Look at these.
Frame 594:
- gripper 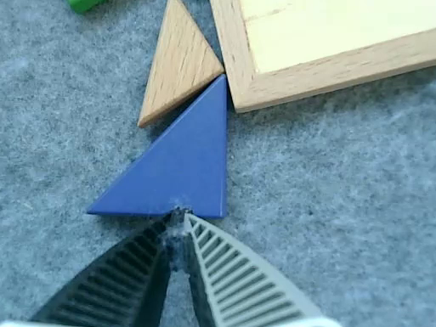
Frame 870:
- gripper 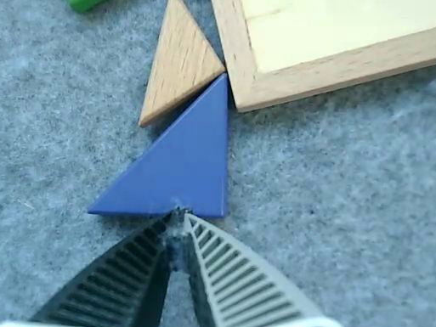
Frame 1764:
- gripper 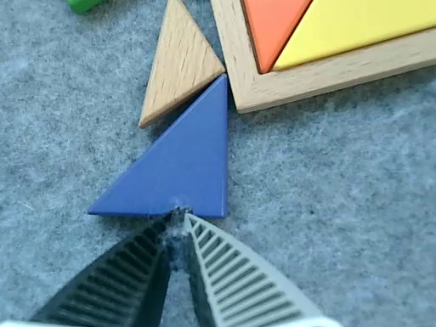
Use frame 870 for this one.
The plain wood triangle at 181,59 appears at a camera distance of 0.124m.
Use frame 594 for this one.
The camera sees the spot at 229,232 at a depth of 0.128m.
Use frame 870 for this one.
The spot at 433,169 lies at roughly 0.123m from the camera.
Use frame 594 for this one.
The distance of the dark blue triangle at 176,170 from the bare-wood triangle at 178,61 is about 0.035m.
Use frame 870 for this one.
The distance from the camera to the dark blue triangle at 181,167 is 0.121m.
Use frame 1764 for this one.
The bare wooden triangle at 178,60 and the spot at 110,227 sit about 0.062m from each other.
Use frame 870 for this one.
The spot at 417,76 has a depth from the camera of 0.124m.
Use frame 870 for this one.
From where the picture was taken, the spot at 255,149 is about 0.129m away.
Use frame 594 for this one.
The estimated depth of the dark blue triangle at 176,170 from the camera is 0.122m.
